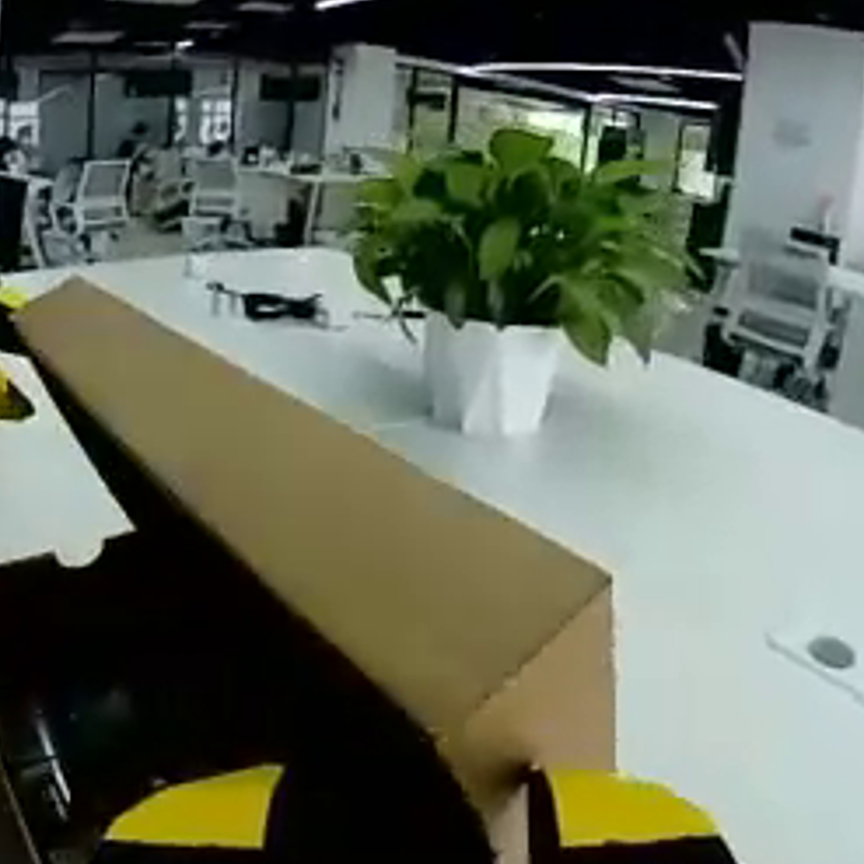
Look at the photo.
Reply with right or left: which side of the potted plant at (526, 253) is the box at (176, 638) on in the image?
left
Measured against the box at (176, 638), does the white pot at (487, 372) sit left or right in the frame?
right
Does the white pot at (487, 372) come in narrower than 100 millimetres? Return a boolean.
false
